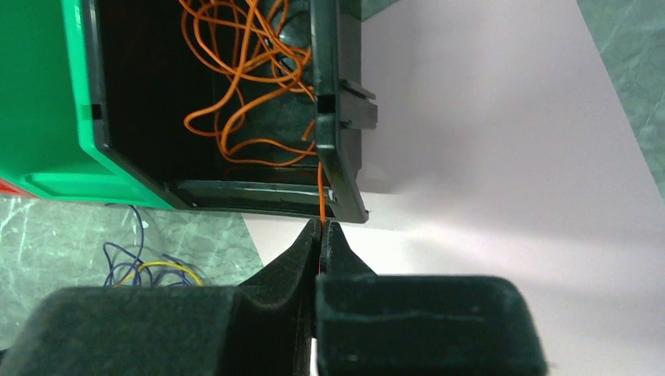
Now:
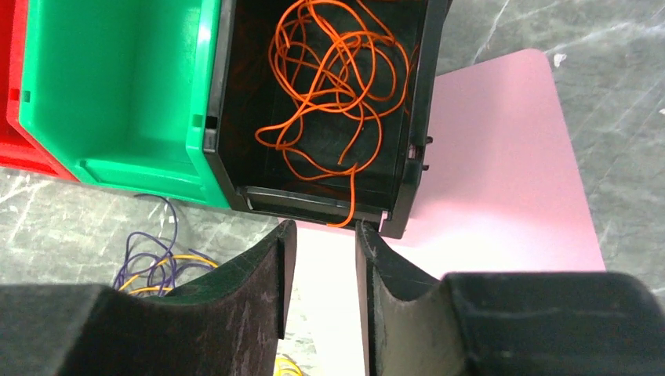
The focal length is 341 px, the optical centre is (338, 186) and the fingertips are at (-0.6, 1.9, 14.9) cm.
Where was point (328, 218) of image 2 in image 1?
[275, 206]
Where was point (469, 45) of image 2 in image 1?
out of view
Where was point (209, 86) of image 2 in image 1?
[88, 69]
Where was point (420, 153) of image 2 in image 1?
[332, 105]
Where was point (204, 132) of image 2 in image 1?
[93, 125]
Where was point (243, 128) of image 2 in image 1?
[159, 115]
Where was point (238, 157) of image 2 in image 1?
[167, 151]
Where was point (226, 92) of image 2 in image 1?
[106, 73]
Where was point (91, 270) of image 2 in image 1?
[85, 283]
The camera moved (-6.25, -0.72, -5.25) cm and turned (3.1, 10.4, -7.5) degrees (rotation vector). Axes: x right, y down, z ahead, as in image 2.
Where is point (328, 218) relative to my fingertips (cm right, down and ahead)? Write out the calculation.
In image 1: (275, 206)
Lens distortion: small
Without the rotation = (275, 206) rotated by (-3.1, -10.4, 7.5) degrees = (204, 213)
Shift in x = 204 − 328 = -124 px
Pixels from centre = 204 − 338 = -134 px
Depth = (focal length × move right − pixels from centre × move ahead) ÷ shift = (341 × (-6.25) − (-134) × (-5.25)) ÷ (-124) = (-2131.25 − 703.5) ÷ (-124) = -2834.75 ÷ (-124) = 22.9 cm
Right of the camera = (x − centre x) × depth ÷ focal length = (328 − 338) × 22.9 ÷ 341 = -0.7 cm
Down from the camera = (y − centre y) × depth ÷ focal length = (218 − 186) × 22.9 ÷ 341 = 2.1 cm
Offset = (right, down, depth) − fingertips = (-0.7, 2.1, 22.9) − (-0.6, 1.9, 14.9) = (-0.1, 0.2, 8.0) cm
Would closing now pinch that exact spot? no
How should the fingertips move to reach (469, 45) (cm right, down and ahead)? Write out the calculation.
In image 1: out of view, so can't triangulate
Depth ≈ 24.1 cm
Right of the camera = (x − centre x) × depth ÷ focal length = (469 − 338) × 24.1 ÷ 341 = 9.3 cm
Down from the camera = (y − centre y) × depth ÷ focal length = (45 − 186) × 24.1 ÷ 341 = -10.0 cm
Offset = (right, down, depth) − fingertips = (9.3, -10.0, 24.1) − (-0.6, 1.9, 14.9) = (9.9, -11.9, 9.2) cm
Would closing now pinch that exact spot? no
